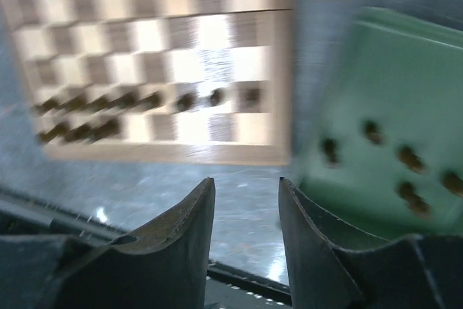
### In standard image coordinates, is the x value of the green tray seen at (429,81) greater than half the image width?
yes

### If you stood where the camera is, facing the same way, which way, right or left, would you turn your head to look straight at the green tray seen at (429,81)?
right

